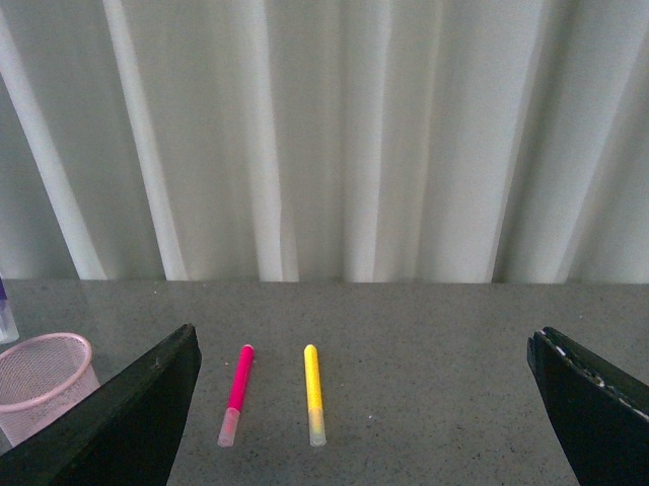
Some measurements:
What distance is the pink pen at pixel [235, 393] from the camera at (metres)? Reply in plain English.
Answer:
From the viewpoint of this photo, the pink pen at pixel [235, 393] is 0.437 metres away.
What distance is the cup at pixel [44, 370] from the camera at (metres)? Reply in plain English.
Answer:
From the viewpoint of this photo, the cup at pixel [44, 370] is 0.384 metres away.
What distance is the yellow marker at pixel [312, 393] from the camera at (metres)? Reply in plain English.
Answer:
From the viewpoint of this photo, the yellow marker at pixel [312, 393] is 0.434 metres away.
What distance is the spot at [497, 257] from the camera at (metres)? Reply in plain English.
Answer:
From the viewpoint of this photo, the spot at [497, 257] is 0.655 metres away.
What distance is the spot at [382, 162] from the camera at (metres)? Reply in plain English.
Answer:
From the viewpoint of this photo, the spot at [382, 162] is 0.550 metres away.
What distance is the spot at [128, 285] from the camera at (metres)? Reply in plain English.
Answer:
From the viewpoint of this photo, the spot at [128, 285] is 0.651 metres away.
